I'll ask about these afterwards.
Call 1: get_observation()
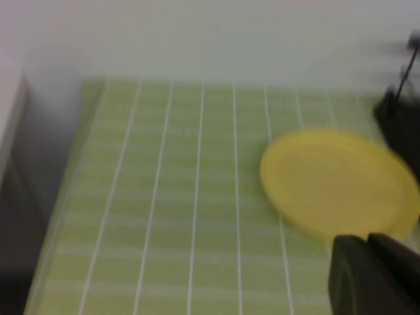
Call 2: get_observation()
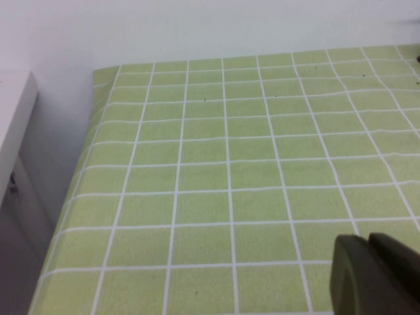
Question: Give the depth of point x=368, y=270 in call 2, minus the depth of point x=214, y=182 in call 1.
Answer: -14.6 in.

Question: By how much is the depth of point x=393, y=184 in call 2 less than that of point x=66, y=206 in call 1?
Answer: 3.9 in.

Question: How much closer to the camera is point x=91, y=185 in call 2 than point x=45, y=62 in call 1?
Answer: 8.1 in.

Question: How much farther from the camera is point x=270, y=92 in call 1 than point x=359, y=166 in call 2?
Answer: 9.2 in.

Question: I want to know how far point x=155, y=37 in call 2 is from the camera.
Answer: 18.3 in.

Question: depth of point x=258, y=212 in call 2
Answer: 12.0 in.

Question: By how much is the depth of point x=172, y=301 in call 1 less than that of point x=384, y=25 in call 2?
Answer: 5.0 in.

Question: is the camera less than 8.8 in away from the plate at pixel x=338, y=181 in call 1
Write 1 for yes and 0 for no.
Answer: 0

